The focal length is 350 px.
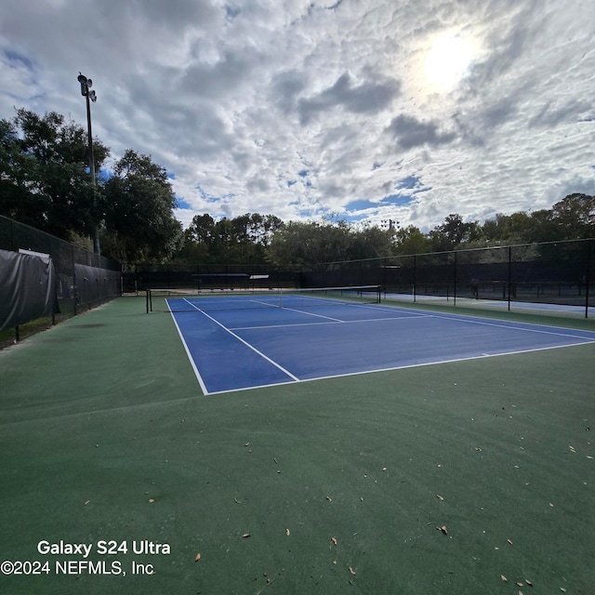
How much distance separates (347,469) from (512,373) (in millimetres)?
3828

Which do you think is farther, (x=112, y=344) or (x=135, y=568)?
(x=112, y=344)

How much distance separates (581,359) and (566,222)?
3827 centimetres

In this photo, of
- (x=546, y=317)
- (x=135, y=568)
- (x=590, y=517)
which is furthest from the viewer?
(x=546, y=317)

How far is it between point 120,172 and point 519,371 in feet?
104

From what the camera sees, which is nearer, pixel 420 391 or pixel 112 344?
pixel 420 391

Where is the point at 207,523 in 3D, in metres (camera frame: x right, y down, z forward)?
(-0.55, 1.39, 2.15)

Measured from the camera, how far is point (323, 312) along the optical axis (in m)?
14.3

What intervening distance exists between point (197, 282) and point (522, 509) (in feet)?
102

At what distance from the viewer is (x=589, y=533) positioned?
6.75 ft

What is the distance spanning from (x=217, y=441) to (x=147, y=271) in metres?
29.6

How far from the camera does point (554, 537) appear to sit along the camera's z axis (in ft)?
6.64

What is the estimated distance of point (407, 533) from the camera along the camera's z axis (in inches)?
81.5

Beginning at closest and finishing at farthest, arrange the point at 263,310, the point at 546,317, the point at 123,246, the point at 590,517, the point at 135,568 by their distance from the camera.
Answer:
the point at 135,568 → the point at 590,517 → the point at 546,317 → the point at 263,310 → the point at 123,246

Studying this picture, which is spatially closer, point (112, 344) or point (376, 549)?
point (376, 549)

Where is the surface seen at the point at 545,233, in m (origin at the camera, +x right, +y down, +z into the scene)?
(25.95, -6.67, 36.72)

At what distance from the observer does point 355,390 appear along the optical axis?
4.54 meters

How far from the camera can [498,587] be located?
1.73 m

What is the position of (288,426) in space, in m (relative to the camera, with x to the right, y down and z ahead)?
(-0.09, 1.29, 3.53)

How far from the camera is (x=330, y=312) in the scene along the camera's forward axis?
14.2 m

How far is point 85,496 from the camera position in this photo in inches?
94.7

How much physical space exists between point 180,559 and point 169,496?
585 mm

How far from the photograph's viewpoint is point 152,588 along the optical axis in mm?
1727
